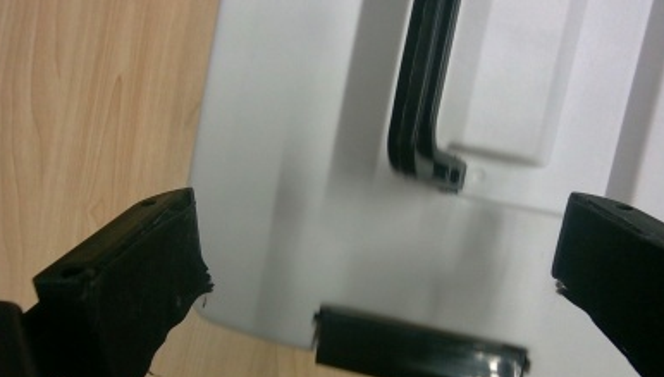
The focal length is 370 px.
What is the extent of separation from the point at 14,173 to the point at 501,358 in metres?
0.35

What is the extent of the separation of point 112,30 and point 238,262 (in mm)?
240

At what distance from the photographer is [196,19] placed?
272 mm

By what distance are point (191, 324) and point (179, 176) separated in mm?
112

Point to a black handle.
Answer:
(420, 97)

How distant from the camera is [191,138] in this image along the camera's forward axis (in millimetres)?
276

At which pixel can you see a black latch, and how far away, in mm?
(420, 362), 120 mm

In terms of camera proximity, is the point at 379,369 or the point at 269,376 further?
the point at 269,376

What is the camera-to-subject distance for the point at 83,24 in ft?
0.92

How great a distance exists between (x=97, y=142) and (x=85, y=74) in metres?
0.05

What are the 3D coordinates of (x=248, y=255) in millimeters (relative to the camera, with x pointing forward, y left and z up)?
(133, 29, -24)

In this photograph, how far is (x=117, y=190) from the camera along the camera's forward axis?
0.28m

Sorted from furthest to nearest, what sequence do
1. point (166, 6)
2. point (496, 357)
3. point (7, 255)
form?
point (7, 255) > point (166, 6) > point (496, 357)

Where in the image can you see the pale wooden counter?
[81, 97]

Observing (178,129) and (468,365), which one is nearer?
(468,365)

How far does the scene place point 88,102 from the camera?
0.28m

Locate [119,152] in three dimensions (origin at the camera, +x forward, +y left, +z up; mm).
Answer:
(282, 158, 27)

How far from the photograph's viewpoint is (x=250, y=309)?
0.13 metres

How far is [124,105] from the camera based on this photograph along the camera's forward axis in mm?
280

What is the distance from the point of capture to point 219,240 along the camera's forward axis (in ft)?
0.44
